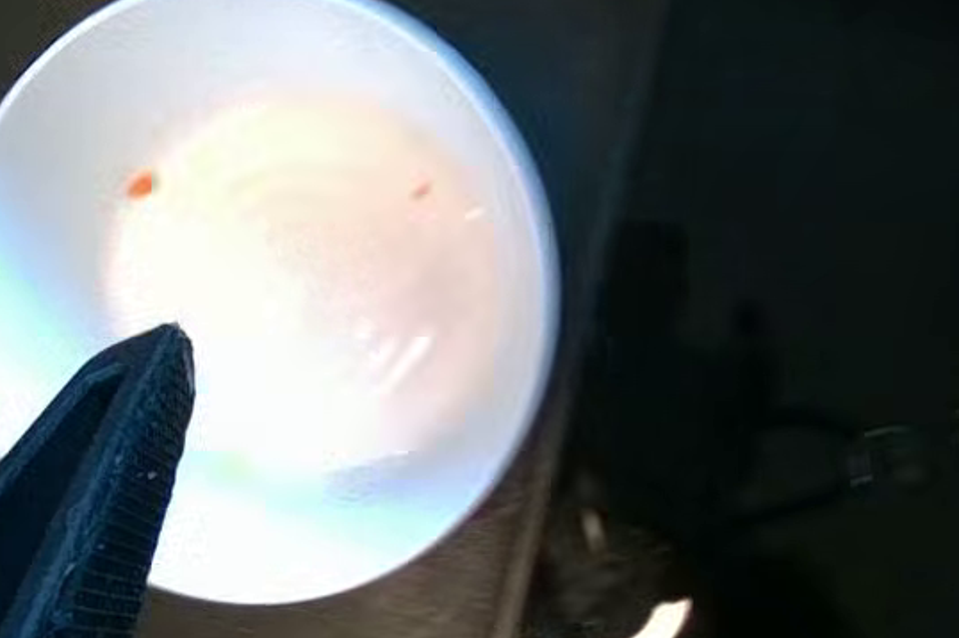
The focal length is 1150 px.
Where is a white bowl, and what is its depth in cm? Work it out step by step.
Position in the image: (252, 179)
Endpoints: (18, 82), (497, 475)
Apparent span = √((497 − 18)² + (475 − 82)²) = 620 px
Real span ≈ 13.0 cm
Depth = focal length × real span ÷ apparent span = 1150 × 13.0 ÷ 620 = 24.1 cm
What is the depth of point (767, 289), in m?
0.260
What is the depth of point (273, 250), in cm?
26.6
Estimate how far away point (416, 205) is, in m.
0.261
